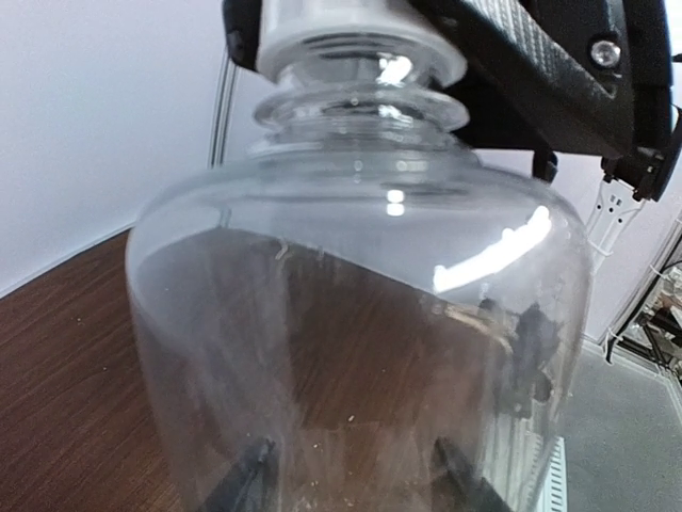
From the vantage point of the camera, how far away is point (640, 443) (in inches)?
17.03

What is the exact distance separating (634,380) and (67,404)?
978mm

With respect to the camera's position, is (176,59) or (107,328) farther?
(176,59)

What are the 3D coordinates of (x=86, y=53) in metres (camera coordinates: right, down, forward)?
(-0.402, -0.324, 0.379)

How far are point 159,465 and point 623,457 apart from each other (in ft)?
2.133

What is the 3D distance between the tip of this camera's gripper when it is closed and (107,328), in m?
0.446

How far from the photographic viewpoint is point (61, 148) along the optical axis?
414 mm

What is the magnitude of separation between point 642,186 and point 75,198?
836 millimetres

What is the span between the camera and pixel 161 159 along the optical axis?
64.8 centimetres

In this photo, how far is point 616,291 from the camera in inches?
24.10

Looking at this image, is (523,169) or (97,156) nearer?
(97,156)

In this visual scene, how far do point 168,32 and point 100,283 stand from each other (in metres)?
0.462

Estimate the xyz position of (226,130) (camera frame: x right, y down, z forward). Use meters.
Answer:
(-0.295, -0.324, 0.782)

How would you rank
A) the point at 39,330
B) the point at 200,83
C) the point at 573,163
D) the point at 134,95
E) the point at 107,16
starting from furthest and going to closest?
the point at 200,83
the point at 573,163
the point at 134,95
the point at 107,16
the point at 39,330

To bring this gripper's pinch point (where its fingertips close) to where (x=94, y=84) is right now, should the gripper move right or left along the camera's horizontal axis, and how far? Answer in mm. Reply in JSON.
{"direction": "left", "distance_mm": 408}

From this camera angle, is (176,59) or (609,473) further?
(176,59)

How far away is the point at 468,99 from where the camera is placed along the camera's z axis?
91mm

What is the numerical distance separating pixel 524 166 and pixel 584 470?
524 millimetres

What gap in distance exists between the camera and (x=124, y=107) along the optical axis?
500mm

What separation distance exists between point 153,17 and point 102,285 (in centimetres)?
46.4

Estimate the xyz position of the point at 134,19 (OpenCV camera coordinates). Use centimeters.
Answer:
(-35.8, -41.0, 42.5)

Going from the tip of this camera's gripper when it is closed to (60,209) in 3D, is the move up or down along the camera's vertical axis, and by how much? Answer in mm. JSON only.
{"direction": "up", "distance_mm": 147}

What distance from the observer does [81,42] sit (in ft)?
1.180

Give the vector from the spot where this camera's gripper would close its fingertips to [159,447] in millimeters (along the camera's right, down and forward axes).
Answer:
(-196, 131, 206)

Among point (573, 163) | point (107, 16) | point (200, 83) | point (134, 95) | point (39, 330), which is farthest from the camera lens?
point (200, 83)

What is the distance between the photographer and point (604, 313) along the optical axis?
2.104 feet

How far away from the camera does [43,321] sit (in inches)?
14.30
